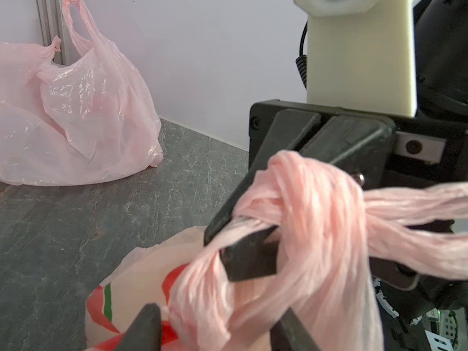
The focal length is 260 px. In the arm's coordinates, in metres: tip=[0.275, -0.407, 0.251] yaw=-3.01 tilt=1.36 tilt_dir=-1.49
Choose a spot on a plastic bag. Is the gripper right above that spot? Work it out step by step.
Plastic bag: at (340, 224)
Where the gripper would land: (211, 317)
Gap right in the image ≈ 0.026 m
Gap up in the image ≈ 0.006 m
Image right, in the arm's axes = (cos(yaw), sin(yaw)) = (cos(-3.01), sin(-3.01)) = (-0.991, -0.131)
Image up, in the arm's axes = (-sin(yaw), cos(yaw)) = (0.131, -0.991)
Move = gap right · image right + gap up · image up = 0.026 · (-0.991, -0.131) + 0.006 · (0.131, -0.991) = (-0.025, -0.009) m
New position = tip + move = (0.275, -0.407) + (-0.025, -0.009) = (0.250, -0.416) m
Distance to move = √((-0.025)² + (-0.009)²) = 0.027 m
Lined up (within 0.02 m)? 0.027 ≥ 0.02, so no
